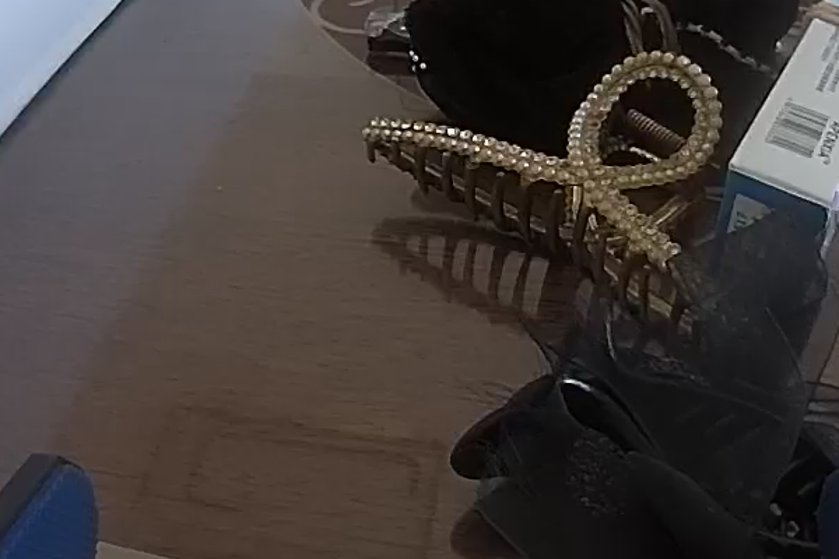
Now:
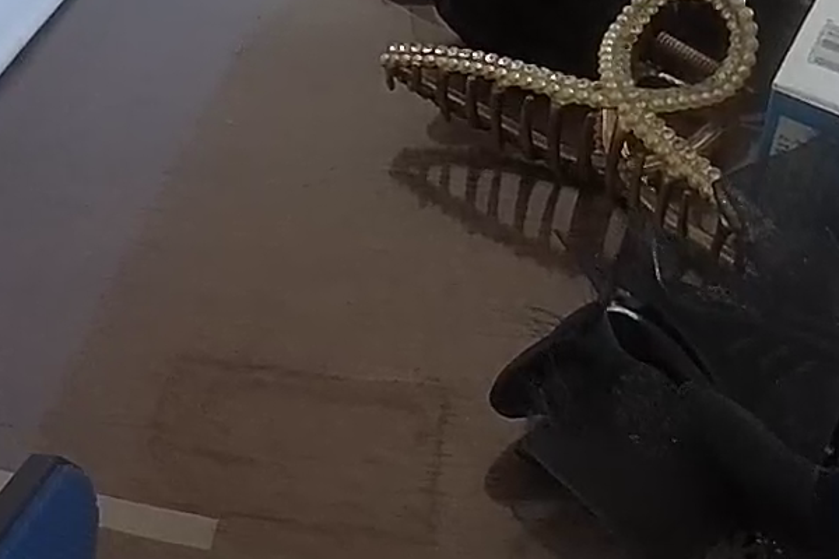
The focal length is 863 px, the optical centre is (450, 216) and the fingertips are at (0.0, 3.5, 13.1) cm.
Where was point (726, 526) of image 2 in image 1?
out of view
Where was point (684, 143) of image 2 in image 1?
[646, 218]
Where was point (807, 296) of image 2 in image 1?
[754, 368]
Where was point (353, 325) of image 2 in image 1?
[331, 385]
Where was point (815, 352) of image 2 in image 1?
[763, 420]
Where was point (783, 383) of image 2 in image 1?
[728, 451]
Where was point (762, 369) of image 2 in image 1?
[709, 437]
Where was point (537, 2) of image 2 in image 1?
[513, 77]
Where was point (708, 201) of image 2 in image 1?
[666, 275]
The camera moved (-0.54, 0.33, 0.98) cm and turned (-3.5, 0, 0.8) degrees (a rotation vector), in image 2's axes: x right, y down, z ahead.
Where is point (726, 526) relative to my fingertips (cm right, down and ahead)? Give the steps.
Same point in image 1: out of view, so can't triangulate
Depth by eye ≈ 11.5 cm
Right of the camera ≈ 4.0 cm
Down from the camera ≈ 4.5 cm
From the fingertips = (right, down, depth) - fingertips = (4.0, 4.5, 11.5) - (0.0, 3.5, 13.1) = (4.0, 1.0, -1.6) cm
Would the fingertips close on that exact spot? maybe
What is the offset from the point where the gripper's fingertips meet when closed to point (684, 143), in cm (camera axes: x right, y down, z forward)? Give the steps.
Same point in image 1: (646, 218)
Lens distortion: too large to triangulate
Depth by eye ≈ 16.0 cm
Right of the camera ≈ 4.5 cm
Down from the camera ≈ -1.4 cm
From the fingertips = (right, down, depth) - fingertips = (4.5, -1.4, 16.0) - (0.0, 3.5, 13.1) = (4.5, -4.9, 2.9) cm
Would the fingertips close on that exact spot? no
